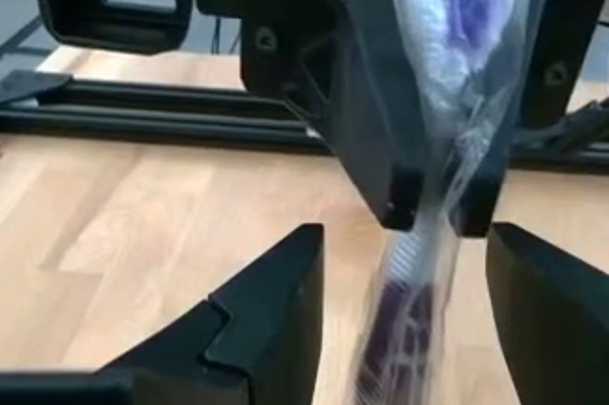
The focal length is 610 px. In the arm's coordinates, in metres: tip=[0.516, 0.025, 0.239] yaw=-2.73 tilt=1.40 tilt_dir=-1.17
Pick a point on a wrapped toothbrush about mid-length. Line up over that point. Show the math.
Wrapped toothbrush about mid-length: at (430, 203)
Where the gripper would land: (403, 243)
Gap right in the image ≈ 0.001 m
Gap up in the image ≈ -0.019 m, after correcting for the viewing angle (in raw pixels, the point is above the landing spot)
Image right, in the arm's axes = (cos(yaw), sin(yaw)) = (cos(-2.73), sin(-2.73)) = (-0.916, -0.400)
Image up, in the arm's axes = (-sin(yaw), cos(yaw)) = (0.400, -0.916)
Move = gap right × image right + gap up × image up = 0.001 × (-0.916, -0.400) + (-0.019) × (0.400, -0.916) = (-0.009, 0.017) m
Target = tip + move = (0.516, 0.025) + (-0.009, 0.017) = (0.507, 0.042) m
Distance to move = √((-0.009)² + 0.017²) = 0.019 m
Lined up before moving (within 0.02 m)? 0.019 < 0.02, so yes
